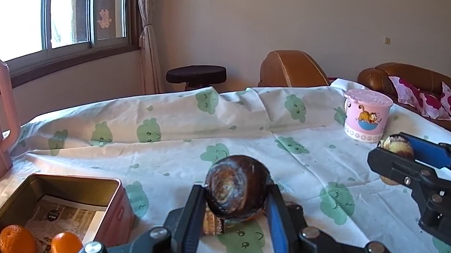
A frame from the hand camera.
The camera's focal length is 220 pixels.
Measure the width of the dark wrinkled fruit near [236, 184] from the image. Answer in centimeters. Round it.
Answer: 3 centimeters
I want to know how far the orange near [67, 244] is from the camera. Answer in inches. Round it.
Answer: 5 inches
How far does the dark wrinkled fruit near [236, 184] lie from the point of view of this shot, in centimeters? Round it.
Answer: 11 centimeters
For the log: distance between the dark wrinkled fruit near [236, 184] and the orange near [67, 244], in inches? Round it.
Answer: 7 inches
